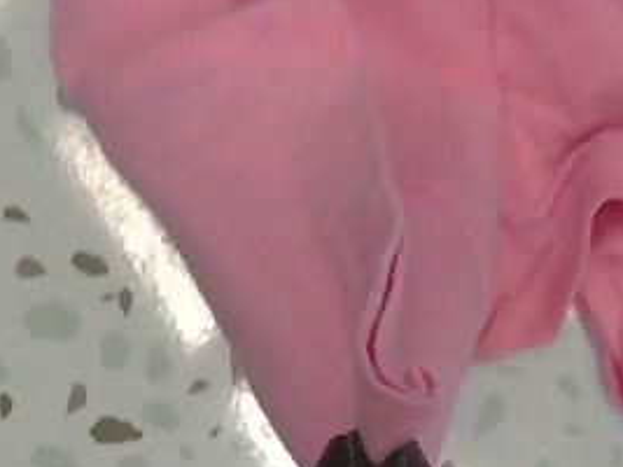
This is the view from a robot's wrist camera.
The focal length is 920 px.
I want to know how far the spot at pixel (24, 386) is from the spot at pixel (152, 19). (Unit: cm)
Best guess: 15.4 cm.
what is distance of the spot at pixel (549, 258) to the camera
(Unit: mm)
Looks like 349 mm.
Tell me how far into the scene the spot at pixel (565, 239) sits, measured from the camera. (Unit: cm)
Roughly 34.1 cm.
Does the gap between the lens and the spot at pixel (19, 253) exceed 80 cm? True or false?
false
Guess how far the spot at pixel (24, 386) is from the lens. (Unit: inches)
The spot at pixel (24, 386) sits about 14.5 in away.
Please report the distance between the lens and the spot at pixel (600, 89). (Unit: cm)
Estimated at 32.7 cm.
